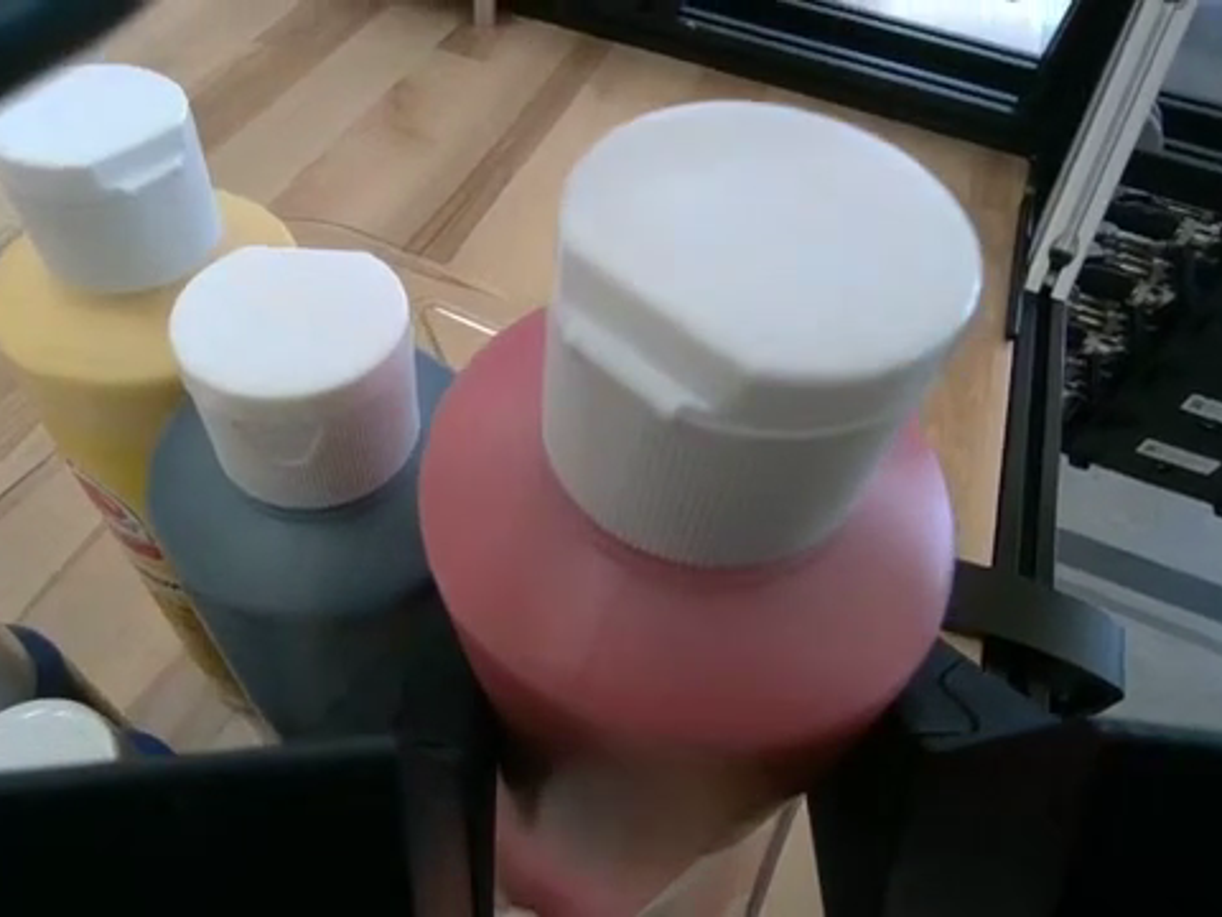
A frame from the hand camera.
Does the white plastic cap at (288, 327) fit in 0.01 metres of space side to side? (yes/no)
No.
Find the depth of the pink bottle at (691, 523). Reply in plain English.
Close to 0.061 metres.
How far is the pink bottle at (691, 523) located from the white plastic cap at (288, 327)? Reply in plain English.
Close to 0.058 metres.
